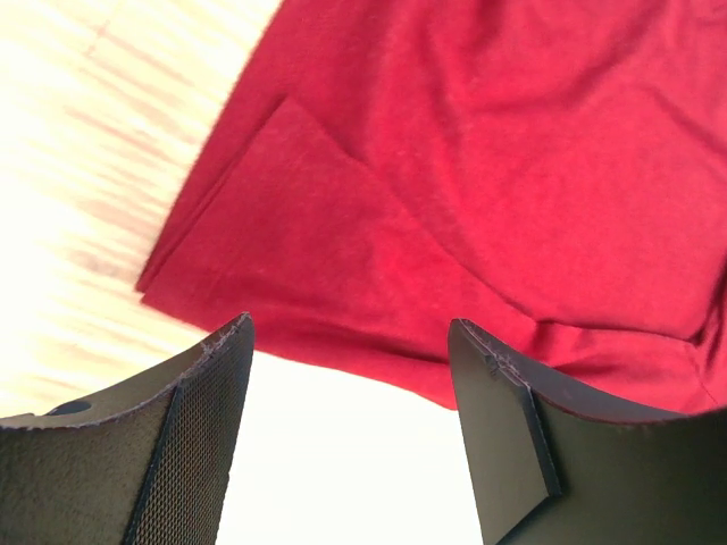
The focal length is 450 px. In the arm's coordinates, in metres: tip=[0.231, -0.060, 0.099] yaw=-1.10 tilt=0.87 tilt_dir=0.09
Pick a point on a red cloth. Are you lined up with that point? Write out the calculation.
Red cloth: at (415, 165)
Going straight down, the gripper lands at: (289, 297)
Gap right in the image ≈ 0.070 m
Gap up in the image ≈ 0.069 m
Image right, in the arm's axes = (cos(yaw), sin(yaw)) = (cos(-1.10), sin(-1.10)) = (0.454, -0.891)
Image up, in the arm's axes = (-sin(yaw), cos(yaw)) = (0.891, 0.454)
Move = gap right · image right + gap up · image up = 0.070 · (0.454, -0.891) + 0.069 · (0.891, 0.454) = (0.093, -0.031) m
Target = tip + move = (0.231, -0.060) + (0.093, -0.031) = (0.324, -0.091) m
Length of the move = √(0.093² + (-0.031)²) = 0.098 m
Lined up (within 0.02 m)? 0.098 ≥ 0.02, so no
